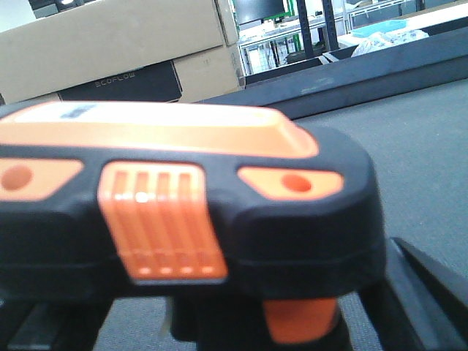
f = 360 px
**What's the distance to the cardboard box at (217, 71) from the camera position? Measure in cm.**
72.6 cm

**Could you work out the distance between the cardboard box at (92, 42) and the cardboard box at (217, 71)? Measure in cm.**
24.5 cm

